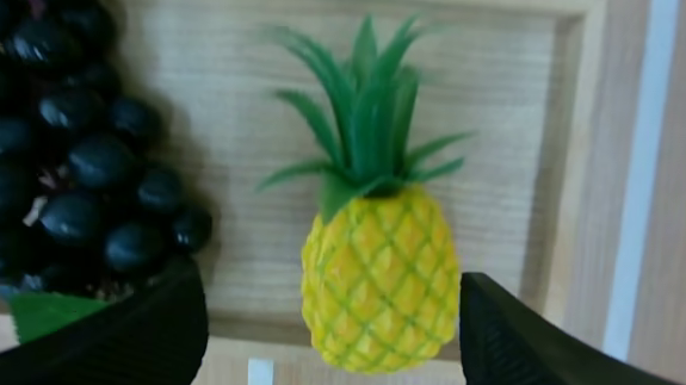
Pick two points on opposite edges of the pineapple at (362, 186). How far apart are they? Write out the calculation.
Physical size ~ 12.4 cm
Edges: (355, 371), (369, 17)
Apparent size = sqrt((369 - 355)**2 + (371 - 17)**2) = 354 px
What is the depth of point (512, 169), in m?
0.197
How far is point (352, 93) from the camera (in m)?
0.147
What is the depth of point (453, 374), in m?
0.212
